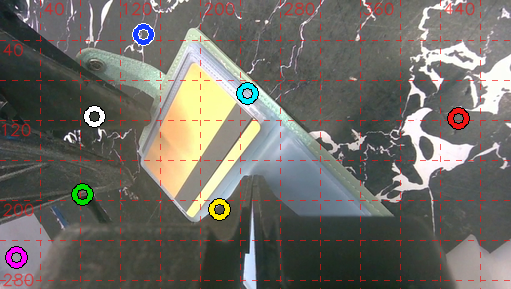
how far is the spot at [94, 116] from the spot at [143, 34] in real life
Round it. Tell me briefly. Roughly 7 centimeters in a straight line.
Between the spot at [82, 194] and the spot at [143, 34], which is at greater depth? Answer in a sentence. The spot at [143, 34] sits farther back.
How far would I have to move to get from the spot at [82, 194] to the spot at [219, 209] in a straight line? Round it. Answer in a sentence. I get 8 centimeters.
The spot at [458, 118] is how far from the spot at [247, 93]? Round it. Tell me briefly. About 9 centimeters apart.
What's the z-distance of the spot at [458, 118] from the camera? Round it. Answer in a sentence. It's about 10 centimeters away.
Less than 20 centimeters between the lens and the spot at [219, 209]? Yes.
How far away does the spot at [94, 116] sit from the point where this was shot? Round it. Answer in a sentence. It's 16 centimeters away.
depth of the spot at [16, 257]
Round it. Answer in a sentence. The camera is 47 centimeters from the spot at [16, 257].
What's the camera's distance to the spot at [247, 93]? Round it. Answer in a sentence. The camera is 14 centimeters from the spot at [247, 93].
